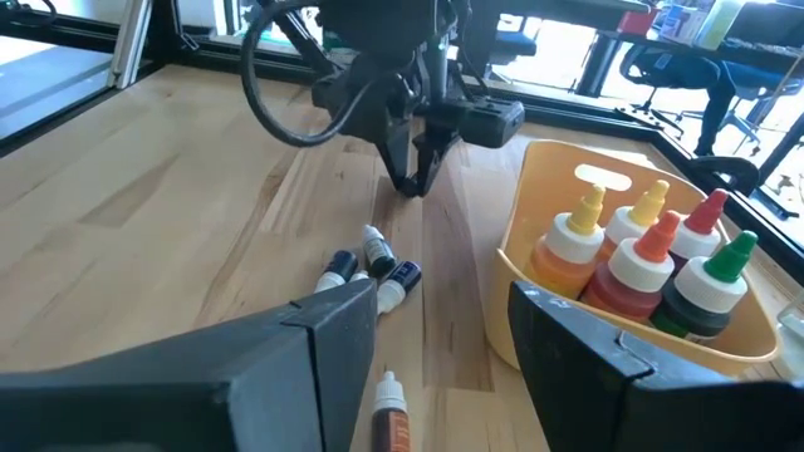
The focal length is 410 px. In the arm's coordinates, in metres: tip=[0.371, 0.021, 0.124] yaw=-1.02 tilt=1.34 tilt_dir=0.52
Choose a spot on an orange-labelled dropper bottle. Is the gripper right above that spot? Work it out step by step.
Orange-labelled dropper bottle: at (559, 269)
Spot straight below the gripper: below the picture
Error right in the picture ≈ 0.078 m
Error up in the picture ≈ 0.088 m
Picture right, in the arm's axes = (cos(yaw), sin(yaw)) = (cos(-1.02), sin(-1.02)) = (0.523, -0.852)
Picture up, in the arm's axes = (-sin(yaw), cos(yaw)) = (0.852, 0.523)
Move = error right × picture right + error up × picture up = 0.078 × (0.523, -0.852) + 0.088 × (0.852, 0.523) = (0.116, -0.020) m
New position = tip + move = (0.371, 0.021) + (0.116, -0.020) = (0.487, 0.001) m
Length of the move = √(0.116² + (-0.020)²) = 0.118 m
Lined up (within 0.02 m)? 0.118 ≥ 0.02, so no
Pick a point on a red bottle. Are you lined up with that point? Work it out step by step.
Red bottle: at (630, 278)
Spot straight below the gripper: below the picture
Error right in the picture ≈ 0.108 m
Error up in the picture ≈ 0.077 m
Picture right, in the arm's axes = (cos(yaw), sin(yaw)) = (cos(-1.02), sin(-1.02)) = (0.523, -0.852)
Picture up, in the arm's axes = (-sin(yaw), cos(yaw)) = (0.852, 0.523)
Move = error right × picture right + error up × picture up = 0.108 × (0.523, -0.852) + 0.077 × (0.852, 0.523) = (0.122, -0.052) m
New position = tip + move = (0.371, 0.021) + (0.122, -0.052) = (0.493, -0.031) m
Length of the move = √(0.122² + (-0.052)²) = 0.133 m
Lined up (within 0.02 m)? 0.133 ≥ 0.02, so no
